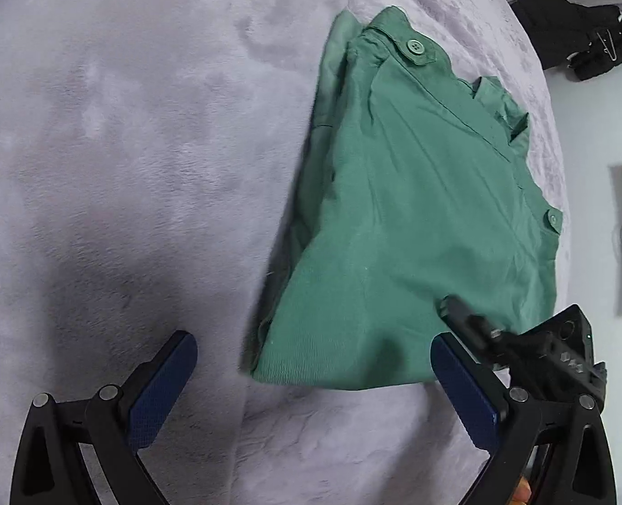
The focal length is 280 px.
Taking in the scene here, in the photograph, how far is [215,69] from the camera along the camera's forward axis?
14.4 cm

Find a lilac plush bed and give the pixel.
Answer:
[127,146]

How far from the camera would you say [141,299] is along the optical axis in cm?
12.4

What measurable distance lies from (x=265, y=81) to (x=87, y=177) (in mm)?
132

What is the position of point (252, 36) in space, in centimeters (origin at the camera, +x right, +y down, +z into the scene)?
(-4.3, -16.0, 15.8)

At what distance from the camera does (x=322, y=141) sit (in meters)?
0.181

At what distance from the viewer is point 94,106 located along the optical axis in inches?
4.13

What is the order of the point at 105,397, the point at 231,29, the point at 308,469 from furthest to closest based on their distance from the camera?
the point at 308,469, the point at 231,29, the point at 105,397

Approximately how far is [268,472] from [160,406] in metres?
0.144

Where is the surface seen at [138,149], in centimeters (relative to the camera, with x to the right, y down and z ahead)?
(-9.2, -5.5, 12.2)

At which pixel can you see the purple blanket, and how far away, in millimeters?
(96, 251), 112 millimeters

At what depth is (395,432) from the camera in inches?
8.65

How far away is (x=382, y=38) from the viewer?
211 mm

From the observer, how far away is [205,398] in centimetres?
14.2

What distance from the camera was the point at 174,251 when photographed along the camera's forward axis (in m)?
0.135

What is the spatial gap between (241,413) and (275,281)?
0.092 m

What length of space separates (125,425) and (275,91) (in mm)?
202

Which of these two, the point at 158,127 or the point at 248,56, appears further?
the point at 248,56

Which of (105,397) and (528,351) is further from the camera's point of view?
(528,351)
